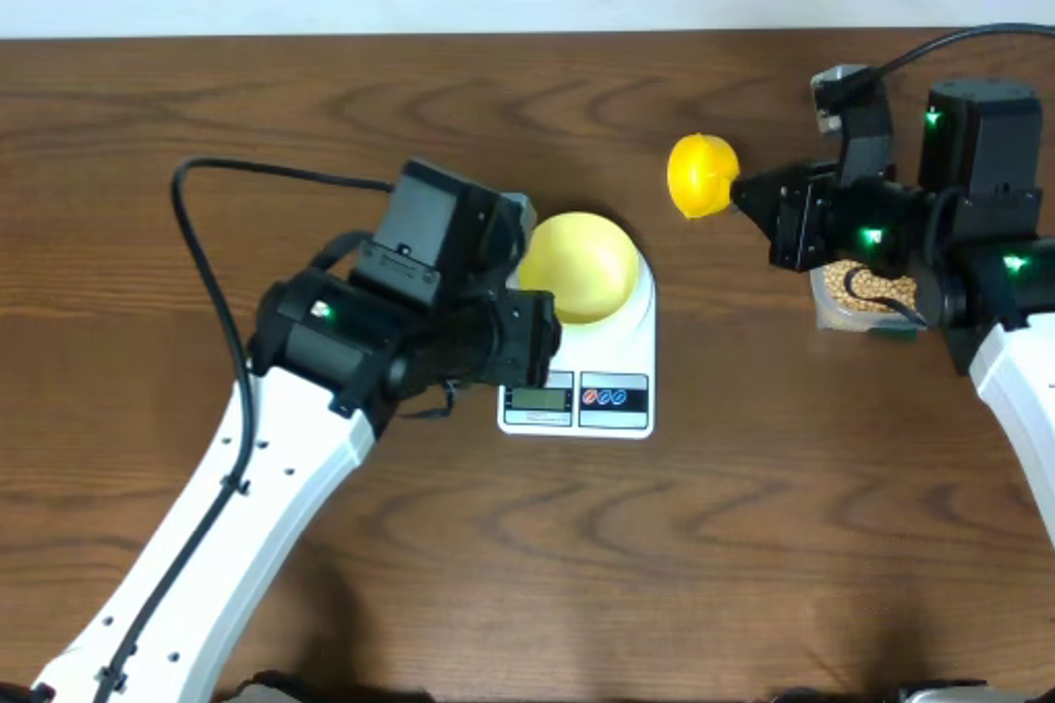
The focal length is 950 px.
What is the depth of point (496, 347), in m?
0.620
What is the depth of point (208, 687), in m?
0.435
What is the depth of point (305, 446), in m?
0.442
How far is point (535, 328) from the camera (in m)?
0.615
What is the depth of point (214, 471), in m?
0.437
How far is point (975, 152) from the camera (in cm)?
53.6
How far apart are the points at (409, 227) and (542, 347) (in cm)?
15.8
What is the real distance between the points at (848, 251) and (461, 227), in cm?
28.2
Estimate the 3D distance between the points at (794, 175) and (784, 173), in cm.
1.3
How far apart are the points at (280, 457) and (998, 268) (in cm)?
39.2
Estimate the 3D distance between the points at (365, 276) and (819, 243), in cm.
32.2
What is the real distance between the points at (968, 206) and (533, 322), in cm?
26.8
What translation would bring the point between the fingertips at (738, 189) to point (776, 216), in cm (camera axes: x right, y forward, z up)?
2.3, -2.0, -2.4
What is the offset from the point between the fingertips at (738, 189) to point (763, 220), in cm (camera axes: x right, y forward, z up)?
1.2, -2.6, -2.8
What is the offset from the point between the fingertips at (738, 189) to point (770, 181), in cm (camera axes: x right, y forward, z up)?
1.4, -3.9, -0.1
